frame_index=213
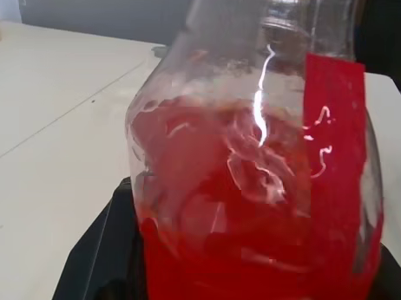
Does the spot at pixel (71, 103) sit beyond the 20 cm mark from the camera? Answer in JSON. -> {"value": true}
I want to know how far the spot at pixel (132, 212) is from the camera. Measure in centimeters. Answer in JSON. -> {"value_cm": 7}
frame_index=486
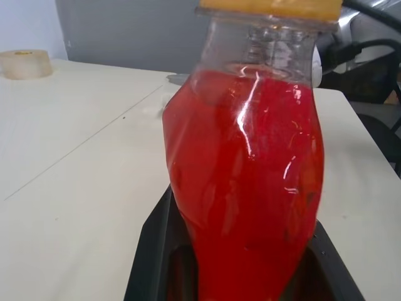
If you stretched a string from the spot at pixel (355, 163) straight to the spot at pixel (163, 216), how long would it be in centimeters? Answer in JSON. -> {"value_cm": 32}
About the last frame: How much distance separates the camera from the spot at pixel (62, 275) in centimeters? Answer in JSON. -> {"value_cm": 18}
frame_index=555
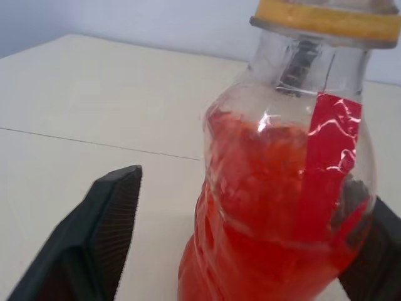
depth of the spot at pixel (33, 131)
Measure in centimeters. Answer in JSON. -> {"value_cm": 26}
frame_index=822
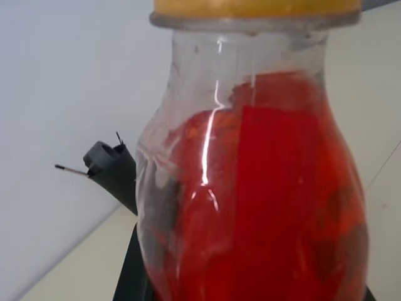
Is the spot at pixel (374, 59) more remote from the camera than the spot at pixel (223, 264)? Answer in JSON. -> {"value": true}
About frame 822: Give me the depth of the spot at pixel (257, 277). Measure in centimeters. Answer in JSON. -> {"value_cm": 8}
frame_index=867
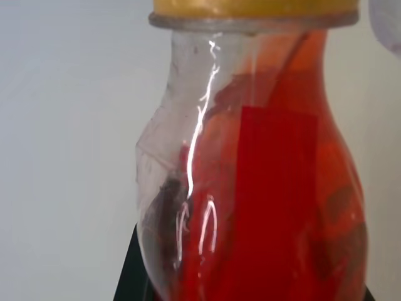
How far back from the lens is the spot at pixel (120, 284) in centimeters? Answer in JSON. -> {"value_cm": 6}
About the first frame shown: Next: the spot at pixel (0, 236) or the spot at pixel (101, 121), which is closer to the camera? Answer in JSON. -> {"value": "spot at pixel (0, 236)"}
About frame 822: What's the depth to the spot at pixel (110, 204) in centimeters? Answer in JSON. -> {"value_cm": 54}
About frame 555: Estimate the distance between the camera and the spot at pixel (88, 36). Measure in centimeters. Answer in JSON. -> {"value_cm": 58}
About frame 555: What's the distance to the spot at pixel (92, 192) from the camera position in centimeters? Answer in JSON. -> {"value_cm": 7}
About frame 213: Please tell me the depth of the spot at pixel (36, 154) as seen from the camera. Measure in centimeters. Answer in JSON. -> {"value_cm": 31}
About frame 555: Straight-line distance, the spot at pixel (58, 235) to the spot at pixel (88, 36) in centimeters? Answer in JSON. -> {"value_cm": 64}
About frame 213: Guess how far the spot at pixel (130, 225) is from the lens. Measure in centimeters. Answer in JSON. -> {"value_cm": 7}
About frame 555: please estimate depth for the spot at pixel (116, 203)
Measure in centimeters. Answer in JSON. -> {"value_cm": 7}
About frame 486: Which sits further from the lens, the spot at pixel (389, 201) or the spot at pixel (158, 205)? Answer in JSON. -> {"value": "spot at pixel (389, 201)"}
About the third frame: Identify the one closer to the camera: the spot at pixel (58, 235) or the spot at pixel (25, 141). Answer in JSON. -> {"value": "spot at pixel (58, 235)"}
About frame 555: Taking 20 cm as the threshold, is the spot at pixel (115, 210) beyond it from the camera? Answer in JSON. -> {"value": false}
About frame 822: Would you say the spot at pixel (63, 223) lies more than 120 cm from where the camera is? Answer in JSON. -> {"value": false}
